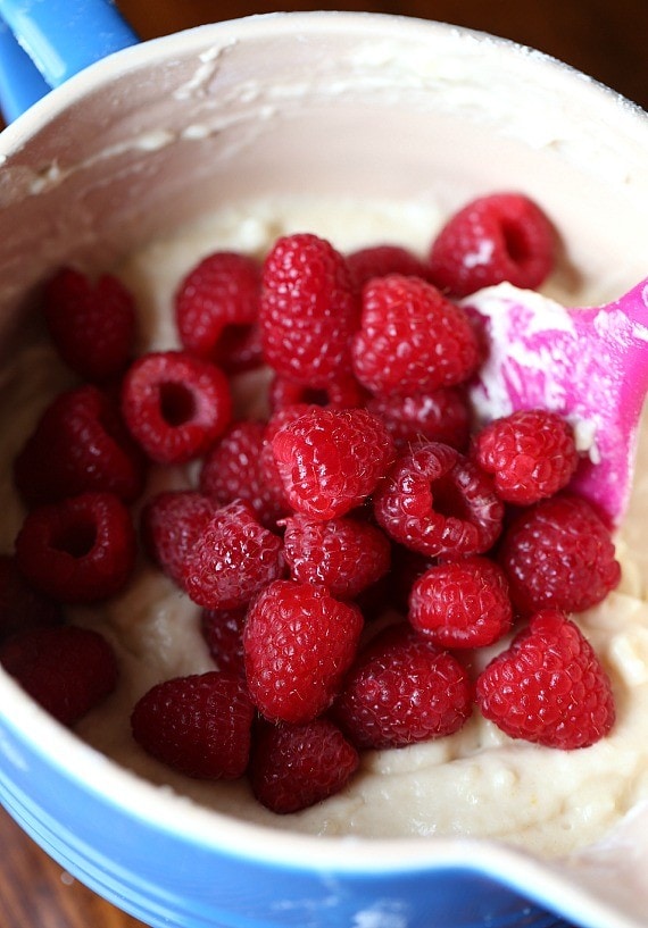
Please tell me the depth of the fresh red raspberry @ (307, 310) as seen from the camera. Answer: Around 24.6 centimetres
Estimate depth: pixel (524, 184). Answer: Around 26.5 centimetres
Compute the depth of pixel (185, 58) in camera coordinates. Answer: Around 24.0 centimetres
